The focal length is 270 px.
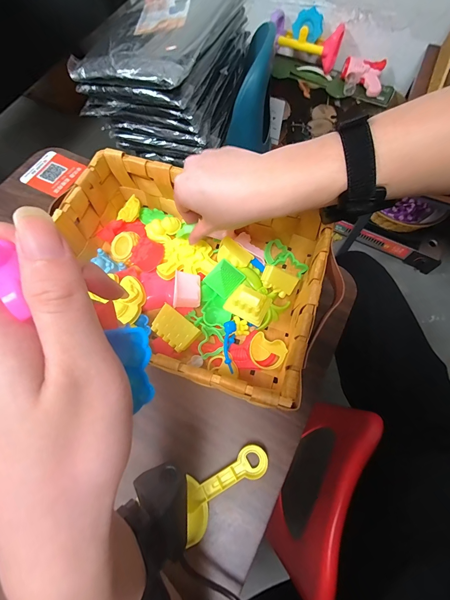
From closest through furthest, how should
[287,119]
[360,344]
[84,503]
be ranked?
1. [84,503]
2. [360,344]
3. [287,119]

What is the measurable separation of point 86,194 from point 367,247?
3.424 ft

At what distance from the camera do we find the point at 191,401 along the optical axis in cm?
33.3

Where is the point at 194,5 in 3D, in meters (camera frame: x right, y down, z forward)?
(-0.083, -0.810, 0.751)

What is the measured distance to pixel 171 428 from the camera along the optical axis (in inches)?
12.73

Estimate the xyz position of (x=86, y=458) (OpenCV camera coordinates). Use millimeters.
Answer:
(-52, 60, 103)

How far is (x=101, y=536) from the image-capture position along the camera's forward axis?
110mm

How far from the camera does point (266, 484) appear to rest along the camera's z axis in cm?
29.8

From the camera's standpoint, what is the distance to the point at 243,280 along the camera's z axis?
14.06 inches

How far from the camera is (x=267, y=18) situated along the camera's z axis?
39.56 inches

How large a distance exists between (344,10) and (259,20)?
300 mm

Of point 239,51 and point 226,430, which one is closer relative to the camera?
point 226,430

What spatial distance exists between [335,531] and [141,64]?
0.97 metres

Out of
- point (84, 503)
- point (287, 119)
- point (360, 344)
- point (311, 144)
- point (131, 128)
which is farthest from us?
point (287, 119)

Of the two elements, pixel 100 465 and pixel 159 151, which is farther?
pixel 159 151

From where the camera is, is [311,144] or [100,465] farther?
[311,144]

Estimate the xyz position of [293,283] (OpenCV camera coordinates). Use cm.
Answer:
(9.1, -2.2, 36.4)

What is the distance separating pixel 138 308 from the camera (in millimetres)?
348

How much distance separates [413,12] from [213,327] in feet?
3.98

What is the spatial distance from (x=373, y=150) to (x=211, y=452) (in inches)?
13.07

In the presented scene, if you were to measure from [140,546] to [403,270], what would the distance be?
1.18m

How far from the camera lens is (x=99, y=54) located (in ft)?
2.30

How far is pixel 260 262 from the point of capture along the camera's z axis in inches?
15.27
